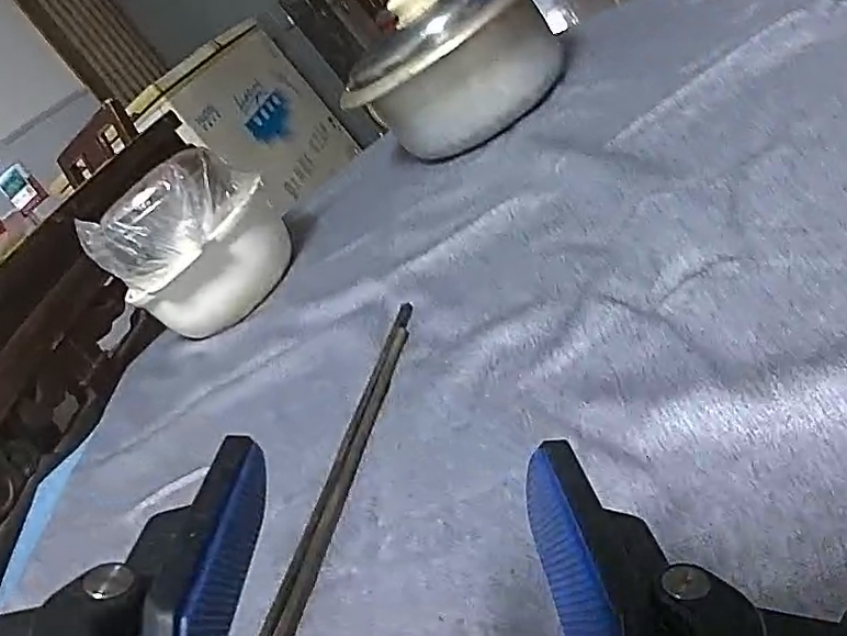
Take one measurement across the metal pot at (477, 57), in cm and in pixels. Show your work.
Physical size ≈ 12.2 cm
Opposite edges: (418, 15), (506, 127)
Apparent size = √((506 − 418)² + (127 − 15)²) = 142 px
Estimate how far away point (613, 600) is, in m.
0.07
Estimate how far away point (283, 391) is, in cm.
45.5
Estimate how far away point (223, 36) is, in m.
2.34
